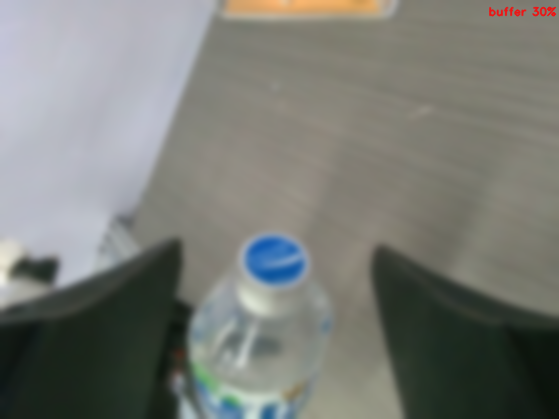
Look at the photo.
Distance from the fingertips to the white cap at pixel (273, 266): 1.3 cm.
